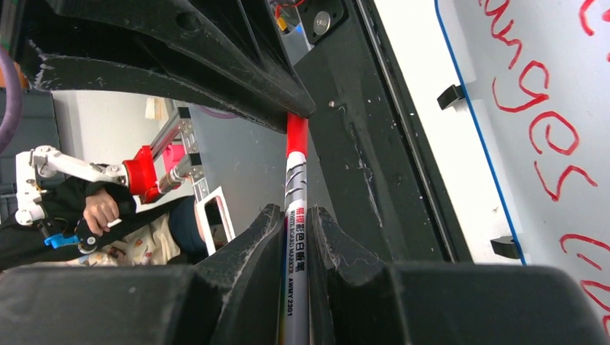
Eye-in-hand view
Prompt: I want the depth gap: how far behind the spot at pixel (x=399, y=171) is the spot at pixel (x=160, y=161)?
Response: approximately 545 mm

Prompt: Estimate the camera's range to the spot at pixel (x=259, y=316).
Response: approximately 61 mm

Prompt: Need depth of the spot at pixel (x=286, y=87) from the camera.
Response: approximately 163 mm

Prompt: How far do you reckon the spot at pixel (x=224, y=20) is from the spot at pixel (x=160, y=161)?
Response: approximately 848 mm

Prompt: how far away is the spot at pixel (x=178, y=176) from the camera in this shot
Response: approximately 820 mm

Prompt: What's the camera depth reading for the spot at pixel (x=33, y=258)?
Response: approximately 771 mm

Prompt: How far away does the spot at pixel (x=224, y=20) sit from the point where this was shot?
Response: approximately 153 mm

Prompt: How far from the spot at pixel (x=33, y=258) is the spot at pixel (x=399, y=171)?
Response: approximately 907 mm

